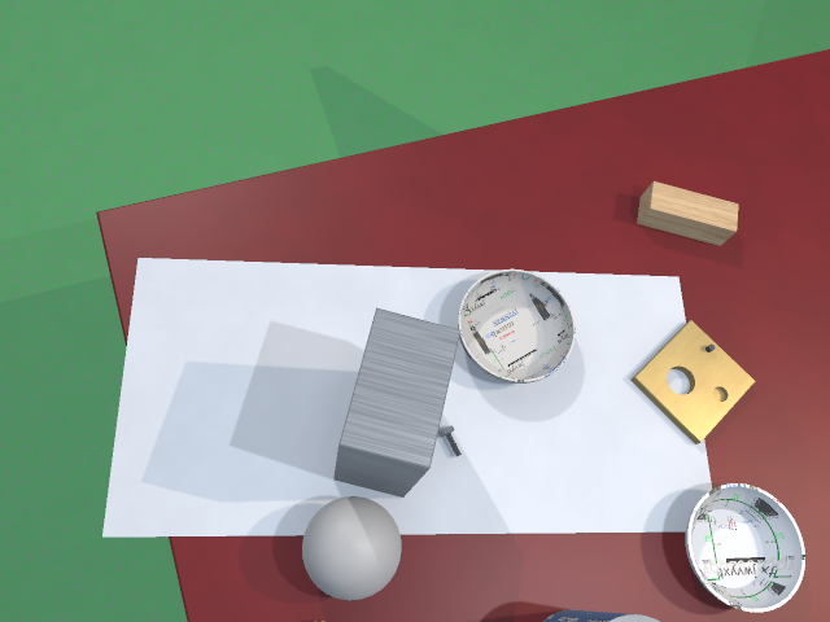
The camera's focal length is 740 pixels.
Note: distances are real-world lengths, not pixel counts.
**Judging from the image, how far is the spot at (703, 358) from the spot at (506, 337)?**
0.164 metres

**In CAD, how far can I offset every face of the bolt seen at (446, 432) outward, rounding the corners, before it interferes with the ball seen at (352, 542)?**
0.073 metres

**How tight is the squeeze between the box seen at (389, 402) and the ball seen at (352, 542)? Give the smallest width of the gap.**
0.012 metres

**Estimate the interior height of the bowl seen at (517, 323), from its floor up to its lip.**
0.027 metres

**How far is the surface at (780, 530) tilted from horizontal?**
63 degrees

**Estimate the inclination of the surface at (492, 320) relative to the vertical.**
90 degrees

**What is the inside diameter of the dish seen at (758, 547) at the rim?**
0.085 metres

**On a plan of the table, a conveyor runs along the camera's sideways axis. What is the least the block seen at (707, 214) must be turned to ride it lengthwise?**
13 degrees

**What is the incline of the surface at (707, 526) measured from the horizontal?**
0 degrees

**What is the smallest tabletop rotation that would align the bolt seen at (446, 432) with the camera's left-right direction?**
63 degrees

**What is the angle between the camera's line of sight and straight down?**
22 degrees

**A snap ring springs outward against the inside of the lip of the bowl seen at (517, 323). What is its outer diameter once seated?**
0.090 metres

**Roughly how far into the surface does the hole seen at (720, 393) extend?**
0.005 metres

